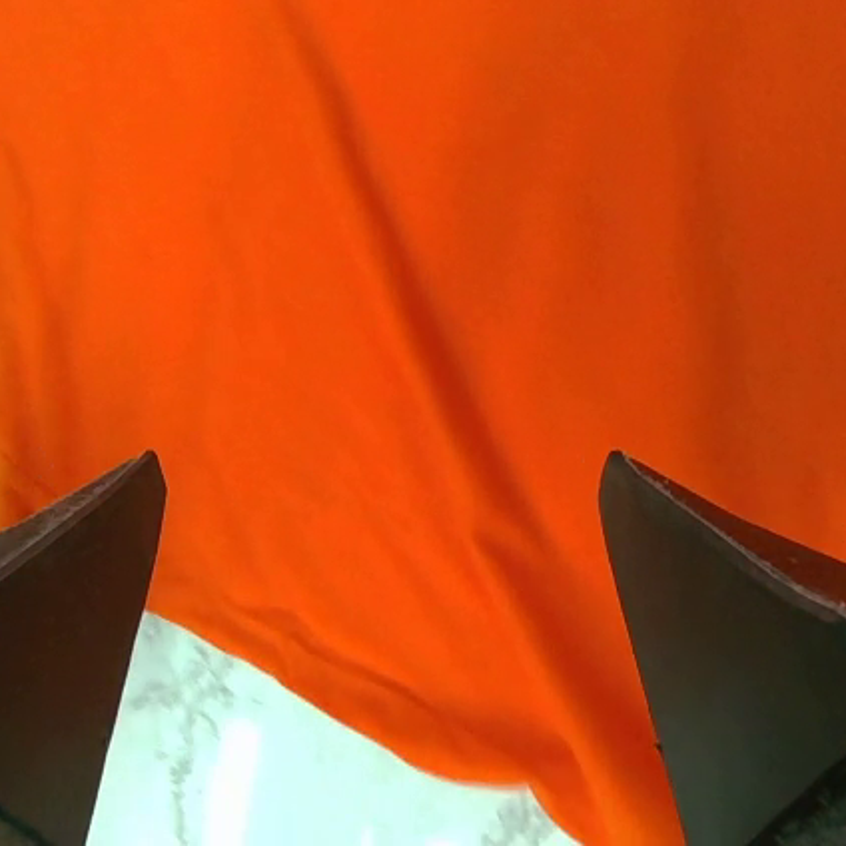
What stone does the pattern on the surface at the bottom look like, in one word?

Marble

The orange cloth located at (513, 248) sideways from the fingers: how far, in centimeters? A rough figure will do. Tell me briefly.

That's 5cm right.

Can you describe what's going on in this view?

A bright orange cloth with soft folds covers most of the view, lying over a pale, glossy surface with grey veins. Two dark gripper fingers reach in from the lower left and lower right, held apart.

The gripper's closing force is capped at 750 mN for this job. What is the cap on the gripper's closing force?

The closing force is capped at 750 mN.

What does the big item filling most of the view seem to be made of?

It seems to be made of a soft, thin fabric.

